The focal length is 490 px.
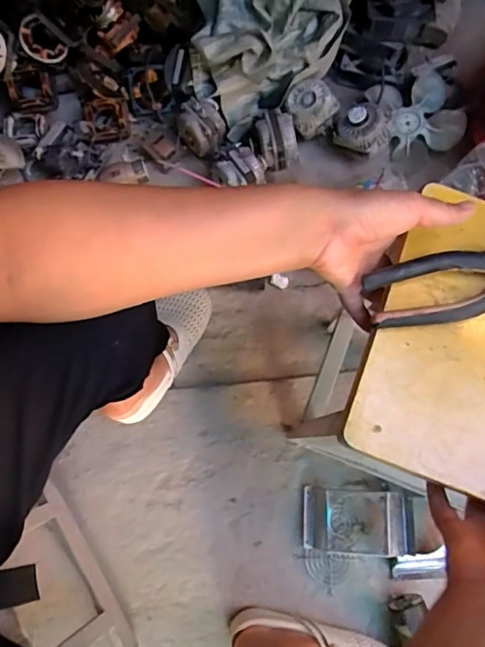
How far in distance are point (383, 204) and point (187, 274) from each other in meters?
0.141

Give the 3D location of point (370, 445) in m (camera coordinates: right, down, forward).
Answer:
(0.095, 0.090, 0.366)

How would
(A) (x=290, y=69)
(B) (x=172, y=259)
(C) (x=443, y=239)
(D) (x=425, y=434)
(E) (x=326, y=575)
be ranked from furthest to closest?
(A) (x=290, y=69), (E) (x=326, y=575), (C) (x=443, y=239), (D) (x=425, y=434), (B) (x=172, y=259)

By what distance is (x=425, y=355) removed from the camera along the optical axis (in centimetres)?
38.5

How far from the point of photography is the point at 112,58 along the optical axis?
0.915 metres

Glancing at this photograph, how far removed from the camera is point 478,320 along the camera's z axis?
1.281 feet

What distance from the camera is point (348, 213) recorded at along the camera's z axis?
13.15 inches

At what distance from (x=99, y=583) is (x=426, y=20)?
3.497 ft

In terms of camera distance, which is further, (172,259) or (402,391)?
(402,391)

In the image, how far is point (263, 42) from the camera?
0.775 m

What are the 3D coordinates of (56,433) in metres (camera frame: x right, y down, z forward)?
(-0.144, 0.085, 0.382)

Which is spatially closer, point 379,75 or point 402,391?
point 402,391

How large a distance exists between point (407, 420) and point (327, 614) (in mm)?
509

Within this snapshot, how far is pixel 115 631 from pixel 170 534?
147 mm

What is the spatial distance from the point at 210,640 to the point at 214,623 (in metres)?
0.023

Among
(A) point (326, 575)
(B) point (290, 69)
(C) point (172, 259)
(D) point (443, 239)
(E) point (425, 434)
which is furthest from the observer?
(B) point (290, 69)

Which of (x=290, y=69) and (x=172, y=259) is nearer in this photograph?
(x=172, y=259)

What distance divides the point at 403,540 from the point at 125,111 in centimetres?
87.7

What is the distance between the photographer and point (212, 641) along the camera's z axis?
733 millimetres

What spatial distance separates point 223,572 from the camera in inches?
29.74

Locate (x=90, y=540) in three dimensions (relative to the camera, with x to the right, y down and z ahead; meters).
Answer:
(-0.235, 0.335, 0.759)

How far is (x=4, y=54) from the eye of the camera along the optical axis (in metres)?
0.852

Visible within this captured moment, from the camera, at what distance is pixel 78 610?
2.484ft
